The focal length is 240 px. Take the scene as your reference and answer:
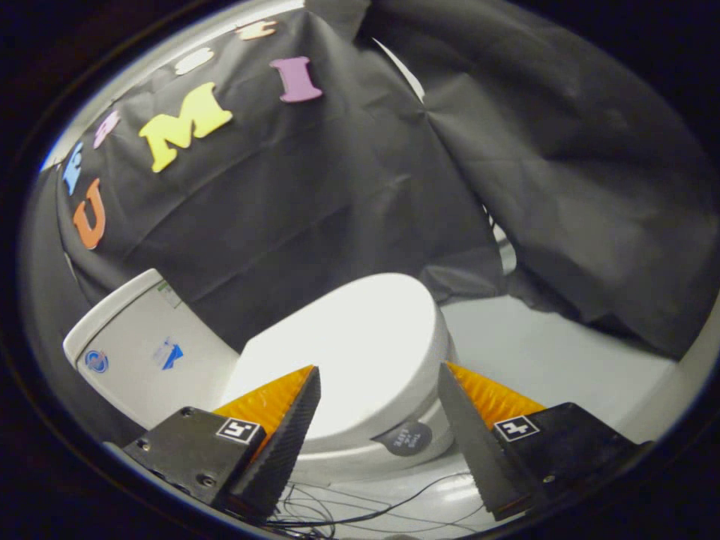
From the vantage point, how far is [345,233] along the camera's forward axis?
983mm

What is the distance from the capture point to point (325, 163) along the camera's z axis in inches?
33.11

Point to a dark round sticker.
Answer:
[407,438]

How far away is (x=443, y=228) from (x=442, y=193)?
17.1 centimetres

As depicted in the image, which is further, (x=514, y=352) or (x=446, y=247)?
(x=446, y=247)

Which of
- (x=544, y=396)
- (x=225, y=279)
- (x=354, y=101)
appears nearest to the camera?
(x=544, y=396)

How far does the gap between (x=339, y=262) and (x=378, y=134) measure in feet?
2.081

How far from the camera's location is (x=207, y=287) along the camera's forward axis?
91.7cm

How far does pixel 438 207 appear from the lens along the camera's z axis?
0.917 meters

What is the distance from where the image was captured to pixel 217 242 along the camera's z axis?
85.9cm

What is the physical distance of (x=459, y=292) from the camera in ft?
3.458

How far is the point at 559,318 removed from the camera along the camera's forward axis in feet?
1.951

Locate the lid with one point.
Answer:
(352, 345)

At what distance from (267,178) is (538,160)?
0.887 meters

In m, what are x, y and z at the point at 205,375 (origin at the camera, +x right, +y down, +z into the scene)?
(-0.342, 0.255, 0.390)

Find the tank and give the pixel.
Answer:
(142, 352)

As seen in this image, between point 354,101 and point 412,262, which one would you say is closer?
point 354,101

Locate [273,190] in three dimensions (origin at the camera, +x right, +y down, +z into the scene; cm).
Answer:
(-33.8, -34.9, 83.9)

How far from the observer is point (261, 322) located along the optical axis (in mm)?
1055

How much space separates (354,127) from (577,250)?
898 millimetres

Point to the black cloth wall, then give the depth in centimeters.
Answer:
(315, 210), 91.6 centimeters

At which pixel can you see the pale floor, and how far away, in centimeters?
(555, 360), 47.0 centimeters
